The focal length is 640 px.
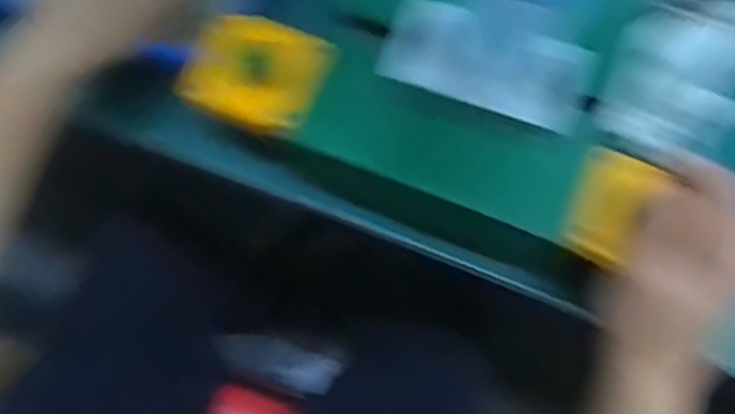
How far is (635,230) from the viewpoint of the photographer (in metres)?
0.391

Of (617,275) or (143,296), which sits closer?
(617,275)

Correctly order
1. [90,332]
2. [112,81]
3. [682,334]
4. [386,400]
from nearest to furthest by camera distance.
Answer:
[682,334] → [112,81] → [386,400] → [90,332]

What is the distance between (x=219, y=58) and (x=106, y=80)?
0.080 meters

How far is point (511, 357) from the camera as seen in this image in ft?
2.014

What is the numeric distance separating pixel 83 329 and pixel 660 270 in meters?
0.551

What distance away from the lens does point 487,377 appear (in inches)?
24.10

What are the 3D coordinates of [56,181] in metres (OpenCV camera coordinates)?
(-0.295, -0.024, 0.584)

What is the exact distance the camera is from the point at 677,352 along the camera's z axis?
389 millimetres

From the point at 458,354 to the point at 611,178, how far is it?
0.272 meters

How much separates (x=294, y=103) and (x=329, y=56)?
0.038 m

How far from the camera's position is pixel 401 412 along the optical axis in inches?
23.18

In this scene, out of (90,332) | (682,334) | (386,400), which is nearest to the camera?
(682,334)

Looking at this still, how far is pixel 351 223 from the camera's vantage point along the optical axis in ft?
1.530

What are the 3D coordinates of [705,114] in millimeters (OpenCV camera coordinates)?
(235, -64, 473)

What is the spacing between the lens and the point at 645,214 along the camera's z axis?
39.0 centimetres

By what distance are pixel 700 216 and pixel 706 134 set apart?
0.122m

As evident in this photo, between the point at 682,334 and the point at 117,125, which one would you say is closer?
the point at 682,334

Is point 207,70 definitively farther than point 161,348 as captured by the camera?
No

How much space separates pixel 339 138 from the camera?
0.418m

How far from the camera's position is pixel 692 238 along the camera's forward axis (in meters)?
0.377

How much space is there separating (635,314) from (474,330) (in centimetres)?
23.8

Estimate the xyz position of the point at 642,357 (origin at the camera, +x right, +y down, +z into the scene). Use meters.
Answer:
(0.163, 0.091, 0.393)
